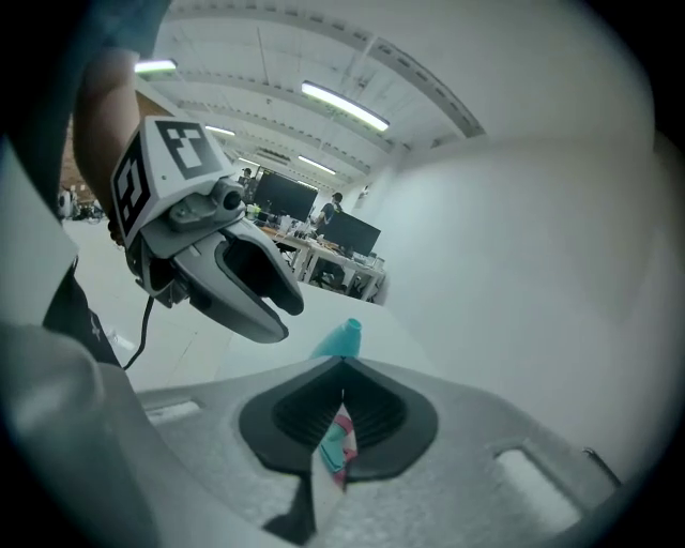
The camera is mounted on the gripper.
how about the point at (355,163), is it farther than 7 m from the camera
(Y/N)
N
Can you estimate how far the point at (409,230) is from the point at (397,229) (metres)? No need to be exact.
They're about 0.2 m apart.
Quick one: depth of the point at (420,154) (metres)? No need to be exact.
Roughly 2.0 m from the viewpoint.
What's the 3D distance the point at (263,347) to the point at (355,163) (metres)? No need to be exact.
The distance is about 4.5 m.
